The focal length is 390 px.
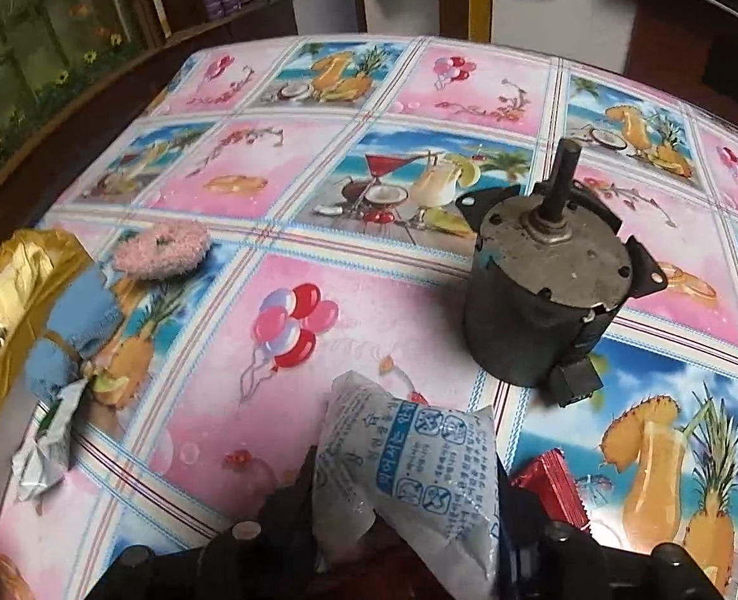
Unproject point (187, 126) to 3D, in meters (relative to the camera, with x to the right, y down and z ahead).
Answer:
(-0.190, -0.185, 0.352)

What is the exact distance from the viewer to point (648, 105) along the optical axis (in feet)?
0.922

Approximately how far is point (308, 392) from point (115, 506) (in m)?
0.110

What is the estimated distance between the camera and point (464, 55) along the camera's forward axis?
1.098ft

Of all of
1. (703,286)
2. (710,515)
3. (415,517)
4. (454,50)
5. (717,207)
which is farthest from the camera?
(454,50)

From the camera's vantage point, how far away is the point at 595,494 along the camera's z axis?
117 millimetres

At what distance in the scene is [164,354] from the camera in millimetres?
181

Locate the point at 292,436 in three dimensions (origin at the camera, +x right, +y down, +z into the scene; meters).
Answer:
(-0.031, 0.053, 0.148)

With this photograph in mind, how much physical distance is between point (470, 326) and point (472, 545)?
10.0 centimetres

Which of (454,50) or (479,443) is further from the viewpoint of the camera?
(454,50)

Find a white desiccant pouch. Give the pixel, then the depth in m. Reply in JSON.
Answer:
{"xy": [414, 471], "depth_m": 0.075}

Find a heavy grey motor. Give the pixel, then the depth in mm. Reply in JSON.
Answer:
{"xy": [541, 299], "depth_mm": 106}

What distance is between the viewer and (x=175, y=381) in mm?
170

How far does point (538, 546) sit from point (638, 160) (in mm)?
299

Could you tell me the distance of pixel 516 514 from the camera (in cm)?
7.1

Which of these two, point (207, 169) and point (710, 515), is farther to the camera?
point (207, 169)

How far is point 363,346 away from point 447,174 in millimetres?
131

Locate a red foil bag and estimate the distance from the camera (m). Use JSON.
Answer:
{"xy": [554, 484], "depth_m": 0.111}

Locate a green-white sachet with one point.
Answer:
[50, 439]

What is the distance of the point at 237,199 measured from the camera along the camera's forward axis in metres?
0.250

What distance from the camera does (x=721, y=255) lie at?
7.06 inches

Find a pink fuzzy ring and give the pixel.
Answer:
[161, 241]

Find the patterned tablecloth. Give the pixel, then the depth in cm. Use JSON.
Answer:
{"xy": [343, 190], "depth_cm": 23.7}
